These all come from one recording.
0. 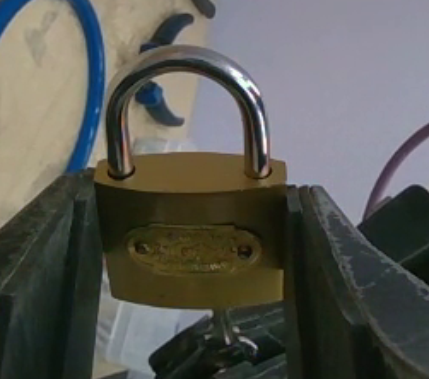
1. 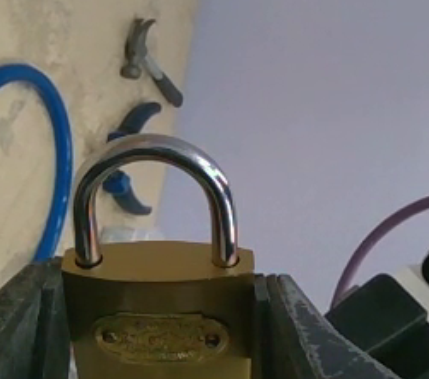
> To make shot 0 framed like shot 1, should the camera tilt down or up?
up
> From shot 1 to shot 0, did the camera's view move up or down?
down
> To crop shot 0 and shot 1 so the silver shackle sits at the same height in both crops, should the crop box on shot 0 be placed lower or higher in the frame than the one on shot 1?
higher
